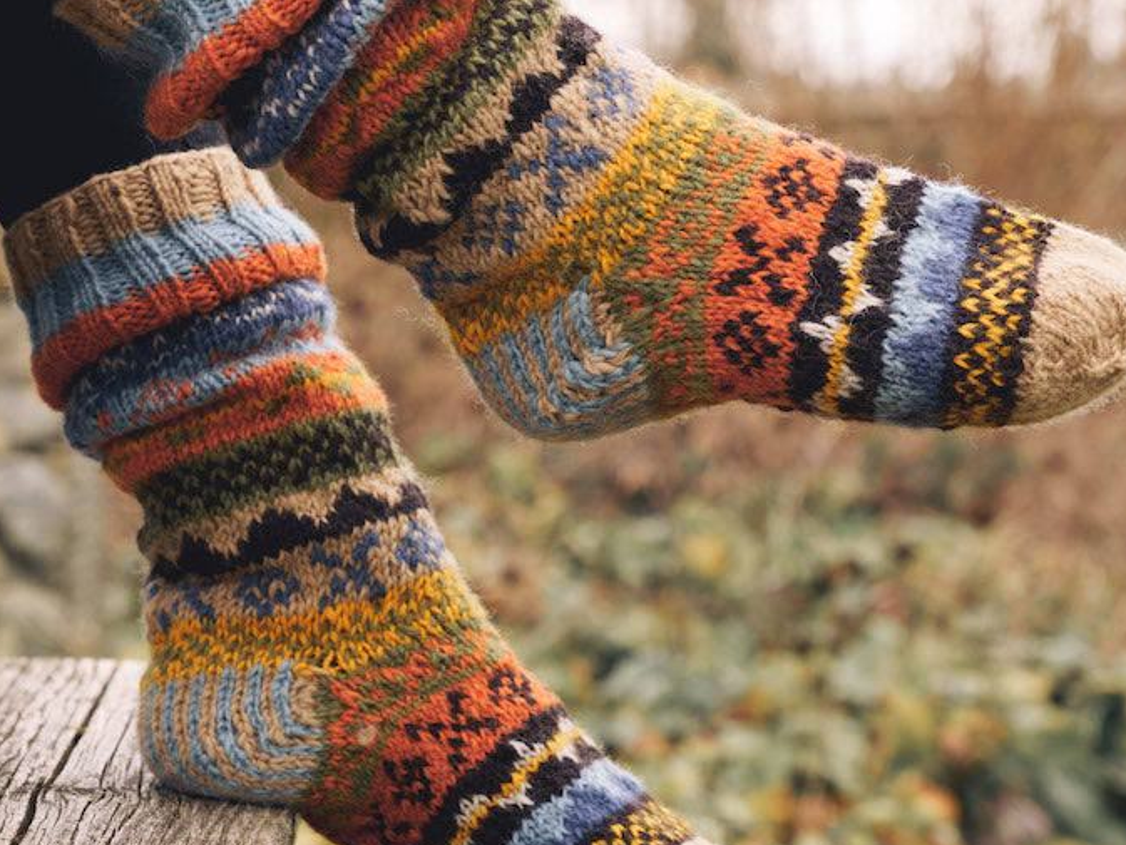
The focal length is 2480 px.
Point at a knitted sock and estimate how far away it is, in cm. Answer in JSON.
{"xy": [584, 168], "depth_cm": 91.2}
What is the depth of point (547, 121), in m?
0.900
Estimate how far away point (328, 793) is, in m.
0.922
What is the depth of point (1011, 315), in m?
0.880
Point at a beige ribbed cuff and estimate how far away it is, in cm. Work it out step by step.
Pixel: (129, 209)
Edges: (4, 253), (261, 171)
Size in pixels = √((261 - 4)² + (253 - 171)²) = 270 px
True size ≈ 10.0 cm
Depth = focal length · true size / size in pixels = 2480 · 10.0 / 270 = 91.9 cm
